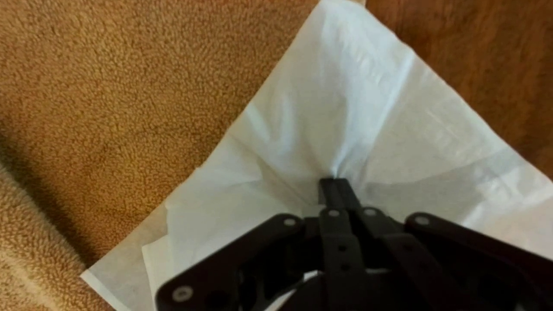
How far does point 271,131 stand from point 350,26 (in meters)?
0.061

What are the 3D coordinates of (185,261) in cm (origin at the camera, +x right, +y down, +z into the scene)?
(-5.1, 5.8, 17.6)

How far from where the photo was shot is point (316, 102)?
0.155 m

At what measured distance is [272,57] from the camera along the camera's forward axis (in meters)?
0.156

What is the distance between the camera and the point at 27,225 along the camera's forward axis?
0.526ft

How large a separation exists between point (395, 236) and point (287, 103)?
83 millimetres

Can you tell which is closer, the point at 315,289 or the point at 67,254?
the point at 315,289

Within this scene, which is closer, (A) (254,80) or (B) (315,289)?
(B) (315,289)

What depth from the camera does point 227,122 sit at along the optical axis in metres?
0.168

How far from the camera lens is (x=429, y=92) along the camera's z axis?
153 millimetres

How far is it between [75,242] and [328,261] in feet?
0.563

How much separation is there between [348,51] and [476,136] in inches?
2.96

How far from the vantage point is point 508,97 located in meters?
0.153

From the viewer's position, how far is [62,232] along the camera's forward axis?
0.191 metres

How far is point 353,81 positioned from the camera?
150mm

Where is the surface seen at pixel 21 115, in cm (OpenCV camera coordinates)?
(-14.0, -2.3, 17.4)

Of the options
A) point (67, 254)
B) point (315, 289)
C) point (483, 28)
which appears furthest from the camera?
point (67, 254)

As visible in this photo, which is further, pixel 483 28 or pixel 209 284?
pixel 483 28

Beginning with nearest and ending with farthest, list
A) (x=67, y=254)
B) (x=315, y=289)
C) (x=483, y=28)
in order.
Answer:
(x=315, y=289) < (x=483, y=28) < (x=67, y=254)

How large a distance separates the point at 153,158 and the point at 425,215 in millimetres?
139

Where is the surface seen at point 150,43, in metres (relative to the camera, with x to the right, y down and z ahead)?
(-0.064, -0.057, 0.158)

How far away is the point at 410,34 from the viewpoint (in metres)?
0.148

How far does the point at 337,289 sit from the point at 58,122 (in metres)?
0.173
